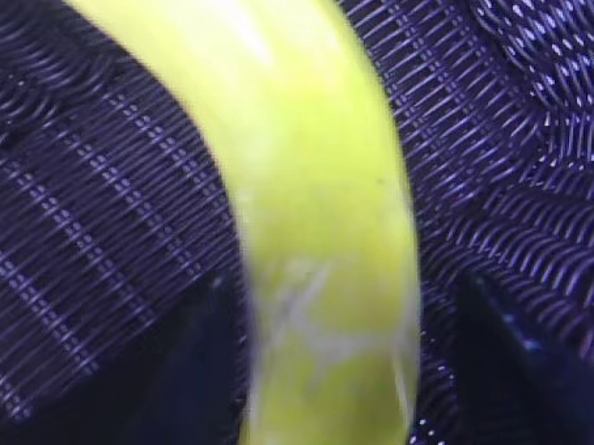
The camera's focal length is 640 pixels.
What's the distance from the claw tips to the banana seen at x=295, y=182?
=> 1.3 in.
